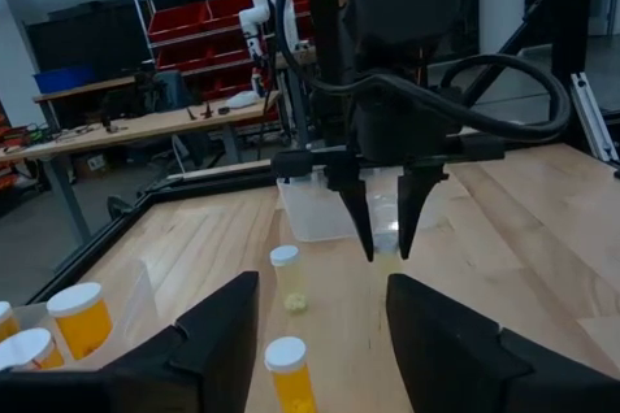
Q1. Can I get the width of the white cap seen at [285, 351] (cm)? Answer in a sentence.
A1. From the image, the width of the white cap seen at [285, 351] is estimated at 2.5 centimeters.

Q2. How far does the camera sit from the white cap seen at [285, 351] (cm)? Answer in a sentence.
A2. The white cap seen at [285, 351] has a depth from the camera of 26.5 centimeters.

